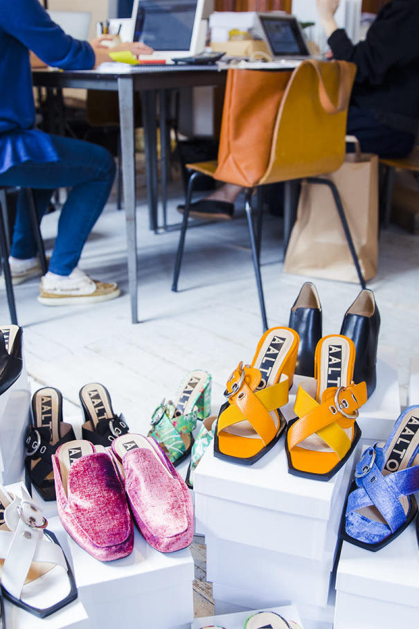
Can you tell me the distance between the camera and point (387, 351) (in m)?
1.40

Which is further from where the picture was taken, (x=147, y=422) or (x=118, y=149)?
(x=118, y=149)

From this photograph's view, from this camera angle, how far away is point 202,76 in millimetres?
2316

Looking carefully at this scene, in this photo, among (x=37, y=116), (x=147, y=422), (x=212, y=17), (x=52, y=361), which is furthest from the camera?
(x=37, y=116)

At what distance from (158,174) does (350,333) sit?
336 cm

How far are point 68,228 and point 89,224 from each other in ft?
0.25

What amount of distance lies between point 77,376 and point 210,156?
254cm

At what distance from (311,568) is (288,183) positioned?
188cm

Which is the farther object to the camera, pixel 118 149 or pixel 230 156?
pixel 118 149

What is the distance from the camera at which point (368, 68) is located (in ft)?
8.26

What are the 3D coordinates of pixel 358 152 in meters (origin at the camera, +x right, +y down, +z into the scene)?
(0.59, -0.64, 2.59)

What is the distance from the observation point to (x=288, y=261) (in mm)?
2607

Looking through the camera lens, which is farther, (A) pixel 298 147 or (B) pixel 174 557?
(A) pixel 298 147

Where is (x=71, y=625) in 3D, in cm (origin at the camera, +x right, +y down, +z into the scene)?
(-17, 37, 79)

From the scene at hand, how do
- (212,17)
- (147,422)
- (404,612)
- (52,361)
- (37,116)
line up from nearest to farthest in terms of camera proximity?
(404,612), (147,422), (52,361), (212,17), (37,116)

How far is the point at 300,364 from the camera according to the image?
1328 mm

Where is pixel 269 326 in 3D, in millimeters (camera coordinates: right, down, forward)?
(192, 38, 2091)

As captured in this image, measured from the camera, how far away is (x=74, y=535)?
90 cm

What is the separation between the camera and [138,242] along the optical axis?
306cm

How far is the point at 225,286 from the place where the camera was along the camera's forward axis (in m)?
2.51

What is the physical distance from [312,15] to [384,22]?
3.09ft

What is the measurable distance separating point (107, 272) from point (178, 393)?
1.31 m

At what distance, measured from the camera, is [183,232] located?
232 cm
